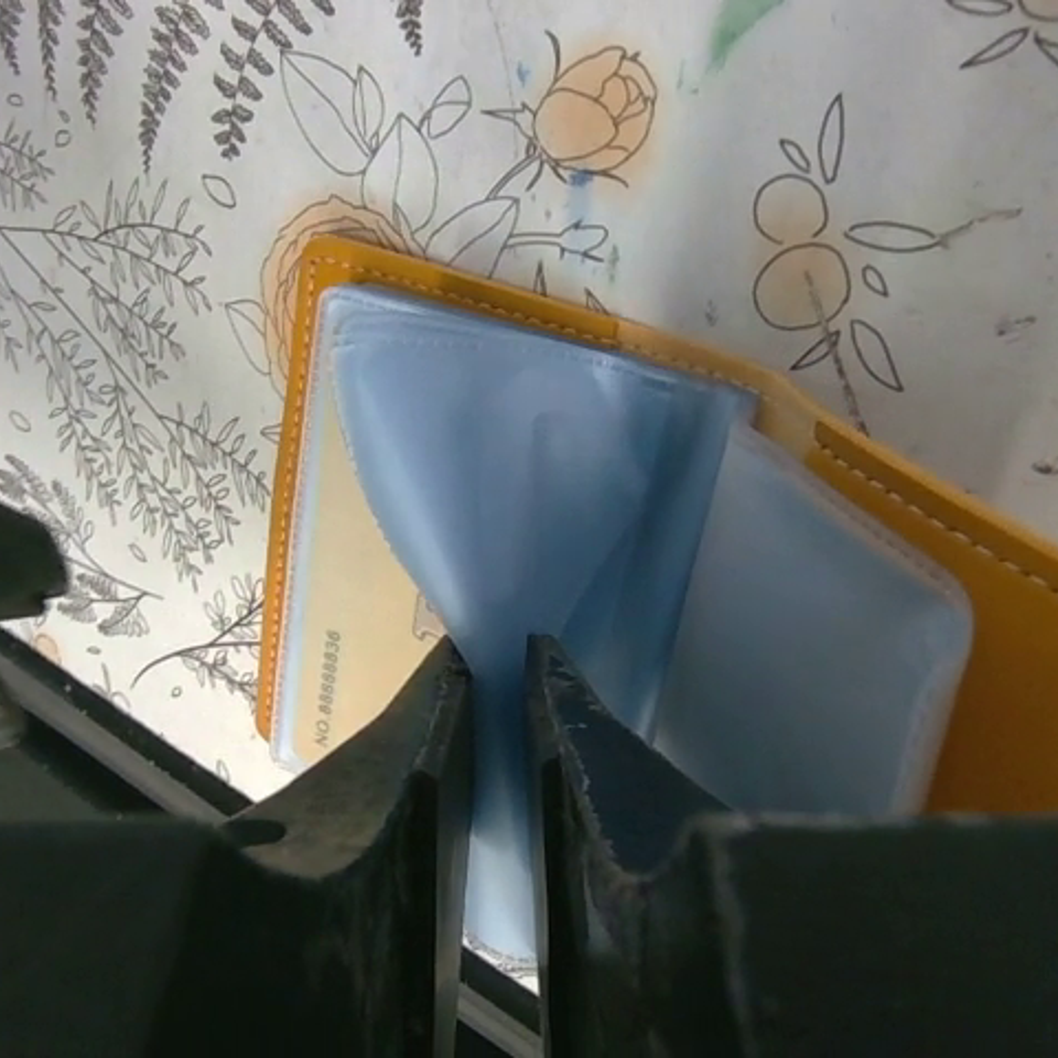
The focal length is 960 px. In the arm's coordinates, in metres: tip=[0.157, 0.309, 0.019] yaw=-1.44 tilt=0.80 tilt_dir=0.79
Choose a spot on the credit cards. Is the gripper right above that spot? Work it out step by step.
Credit cards: at (532, 508)
Spot straight below the gripper: (546, 628)
Offset right in the picture: about 0.006 m
Offset up in the picture: about 0.025 m
Picture right, in the arm's axes = (cos(yaw), sin(yaw)) = (cos(-1.44), sin(-1.44)) = (0.130, -0.991)
Picture up, in the arm's axes = (-sin(yaw), cos(yaw)) = (0.991, 0.130)
Move = offset right * picture right + offset up * picture up = 0.006 * (0.130, -0.991) + 0.025 * (0.991, 0.130) = (0.026, -0.003) m
Goal = tip + move = (0.157, 0.309) + (0.026, -0.003) = (0.183, 0.306) m
Distance to move = sqrt(0.026^2 + (-0.003)^2) = 0.026 m
Lined up (within 0.02 m)? 0.026 >= 0.02, so no
